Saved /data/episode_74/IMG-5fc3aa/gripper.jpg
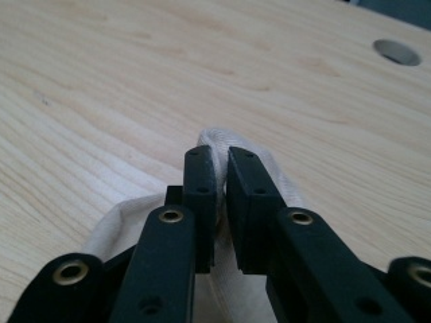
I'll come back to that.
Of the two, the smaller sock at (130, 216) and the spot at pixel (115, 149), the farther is the spot at pixel (115, 149).
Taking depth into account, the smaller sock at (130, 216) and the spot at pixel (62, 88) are 11.6 centimetres apart.
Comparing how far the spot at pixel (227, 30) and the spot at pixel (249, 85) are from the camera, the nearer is the spot at pixel (249, 85).
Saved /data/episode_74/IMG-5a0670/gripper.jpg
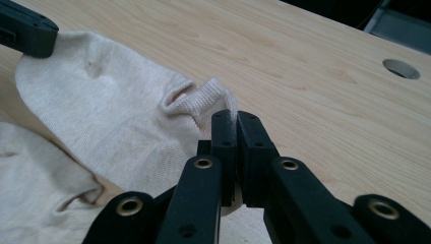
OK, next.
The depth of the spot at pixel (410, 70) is 31.9 centimetres.
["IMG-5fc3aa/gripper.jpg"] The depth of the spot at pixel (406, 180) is 20.2 centimetres.
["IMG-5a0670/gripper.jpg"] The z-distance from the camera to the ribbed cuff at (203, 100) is 10.5 centimetres.
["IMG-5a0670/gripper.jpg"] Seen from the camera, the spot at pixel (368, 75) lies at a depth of 29.5 centimetres.
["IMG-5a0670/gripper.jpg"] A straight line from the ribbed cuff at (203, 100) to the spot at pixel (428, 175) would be 22.3 centimetres long.
